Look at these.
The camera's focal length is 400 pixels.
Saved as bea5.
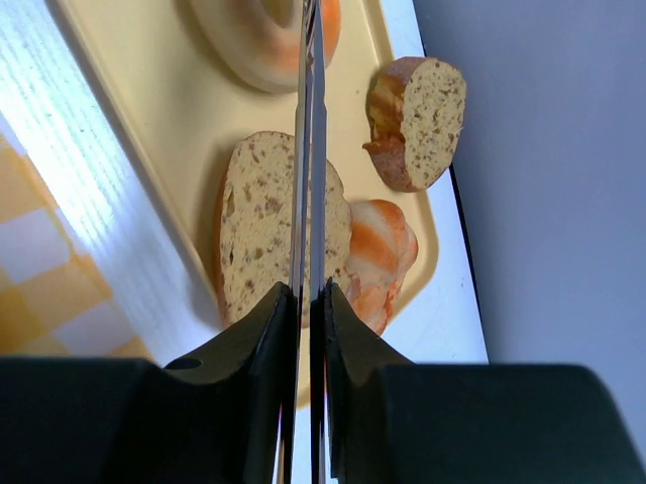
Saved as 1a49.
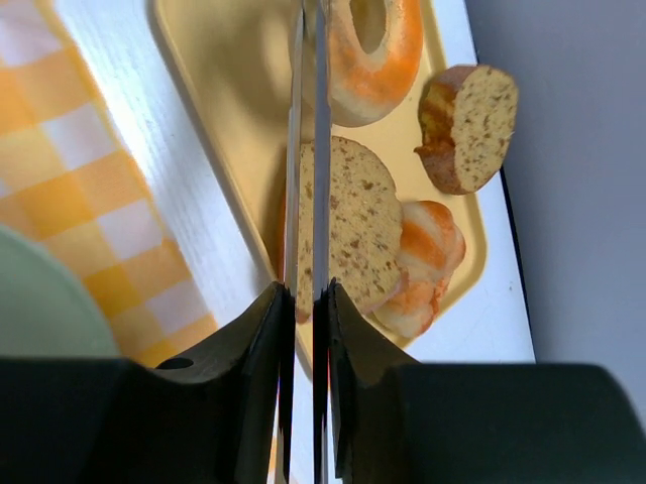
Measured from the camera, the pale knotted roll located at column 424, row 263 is 28 cm away.
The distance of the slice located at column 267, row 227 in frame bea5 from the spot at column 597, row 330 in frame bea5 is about 38 cm.
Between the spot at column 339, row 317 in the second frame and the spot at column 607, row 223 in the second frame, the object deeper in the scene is the spot at column 607, row 223 in the second frame.
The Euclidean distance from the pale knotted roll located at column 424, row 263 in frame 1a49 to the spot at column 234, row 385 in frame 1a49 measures 24 cm.
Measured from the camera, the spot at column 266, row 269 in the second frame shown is 26 cm away.
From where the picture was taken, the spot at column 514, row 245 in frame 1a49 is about 47 cm away.
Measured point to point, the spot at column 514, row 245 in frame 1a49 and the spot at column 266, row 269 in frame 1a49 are 34 cm apart.
